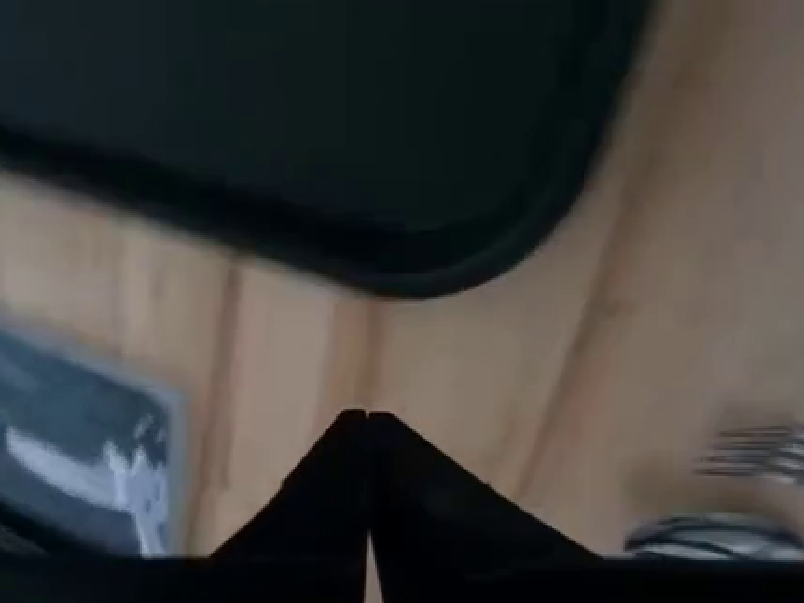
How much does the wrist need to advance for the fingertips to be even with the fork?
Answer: 8.2 cm
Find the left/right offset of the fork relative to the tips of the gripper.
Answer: 15.0 cm right
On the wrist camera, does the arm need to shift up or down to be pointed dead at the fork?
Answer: down
